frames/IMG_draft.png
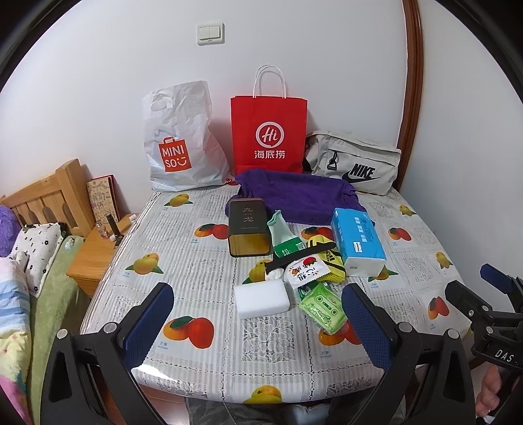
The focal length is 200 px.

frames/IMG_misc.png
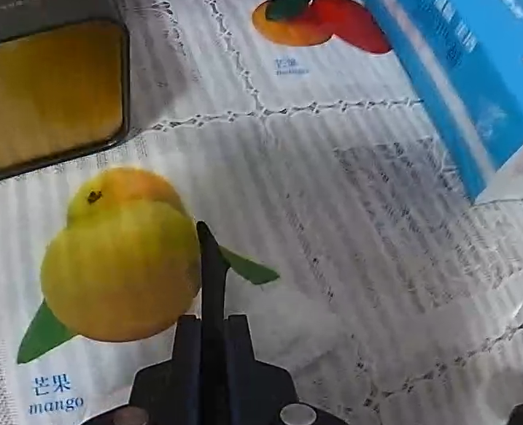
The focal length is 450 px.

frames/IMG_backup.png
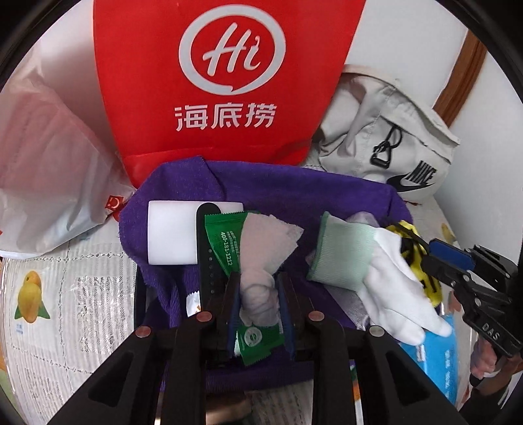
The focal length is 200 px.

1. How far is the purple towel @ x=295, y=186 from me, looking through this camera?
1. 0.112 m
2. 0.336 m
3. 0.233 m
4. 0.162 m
3. 0.233 m
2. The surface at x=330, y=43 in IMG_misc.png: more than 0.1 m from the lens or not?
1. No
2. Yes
2. Yes
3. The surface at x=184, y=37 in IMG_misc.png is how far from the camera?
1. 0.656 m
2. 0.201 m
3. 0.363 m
2. 0.201 m
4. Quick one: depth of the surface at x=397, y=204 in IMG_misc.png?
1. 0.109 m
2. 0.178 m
2. 0.178 m
